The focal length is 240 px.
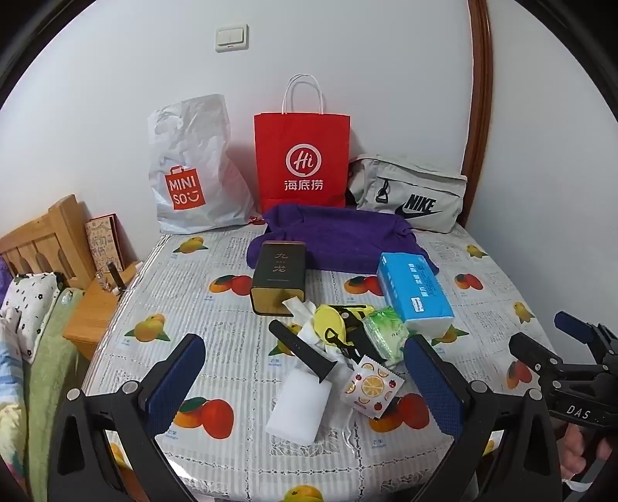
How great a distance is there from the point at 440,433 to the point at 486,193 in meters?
0.789

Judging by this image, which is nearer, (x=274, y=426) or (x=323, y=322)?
(x=274, y=426)

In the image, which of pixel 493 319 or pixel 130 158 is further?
pixel 130 158

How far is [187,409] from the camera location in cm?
23.5

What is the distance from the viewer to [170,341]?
0.312 metres

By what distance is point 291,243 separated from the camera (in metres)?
0.417

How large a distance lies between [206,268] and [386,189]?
1.545 ft

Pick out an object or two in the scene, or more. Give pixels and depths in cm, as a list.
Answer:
- green tissue packet [386,334]: 27.9 cm
- purple towel [340,239]: 53.5 cm
- blue tissue pack [415,291]: 33.4 cm
- white sponge block [301,404]: 22.5 cm
- red paper bag [303,160]: 53.2 cm
- grey Nike pouch [409,197]: 55.4 cm

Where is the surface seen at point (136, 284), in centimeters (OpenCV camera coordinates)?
(-35.0, 3.3, 40.4)

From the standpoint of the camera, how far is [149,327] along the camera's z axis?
0.328 m

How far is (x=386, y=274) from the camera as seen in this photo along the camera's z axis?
0.385 meters

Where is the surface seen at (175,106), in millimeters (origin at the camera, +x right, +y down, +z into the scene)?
(-253, -316, 333)

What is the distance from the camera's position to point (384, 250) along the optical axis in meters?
0.510

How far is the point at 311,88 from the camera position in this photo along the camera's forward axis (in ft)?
1.681

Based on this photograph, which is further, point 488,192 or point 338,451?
point 488,192

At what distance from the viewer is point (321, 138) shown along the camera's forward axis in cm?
50.2

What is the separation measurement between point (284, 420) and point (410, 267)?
305 mm

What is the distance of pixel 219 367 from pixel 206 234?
1.191ft
